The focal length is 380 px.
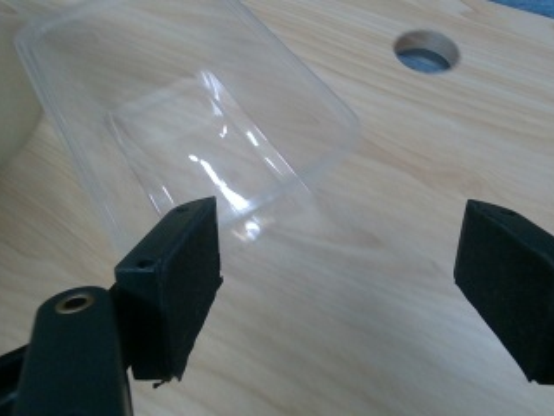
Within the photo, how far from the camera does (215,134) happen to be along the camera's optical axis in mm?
247

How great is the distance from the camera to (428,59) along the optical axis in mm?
277

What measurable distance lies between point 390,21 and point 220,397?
11.39 inches

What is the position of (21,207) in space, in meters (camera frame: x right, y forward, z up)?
(-0.149, 0.229, 0.001)

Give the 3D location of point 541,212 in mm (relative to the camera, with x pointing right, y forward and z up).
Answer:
(153, 207, -2)

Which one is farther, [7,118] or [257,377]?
[7,118]

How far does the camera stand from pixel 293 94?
0.261 metres

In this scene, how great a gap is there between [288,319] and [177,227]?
117 millimetres

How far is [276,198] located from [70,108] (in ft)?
0.526

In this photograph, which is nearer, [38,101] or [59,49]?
[38,101]

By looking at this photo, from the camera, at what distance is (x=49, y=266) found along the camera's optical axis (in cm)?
21.0

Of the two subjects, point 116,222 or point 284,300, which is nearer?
point 284,300

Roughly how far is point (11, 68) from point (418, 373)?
29.1cm

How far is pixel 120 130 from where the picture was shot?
25.3 cm

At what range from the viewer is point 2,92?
23.3cm

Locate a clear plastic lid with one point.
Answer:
(186, 122)

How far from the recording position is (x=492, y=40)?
0.913 feet

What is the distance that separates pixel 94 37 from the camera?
301 mm
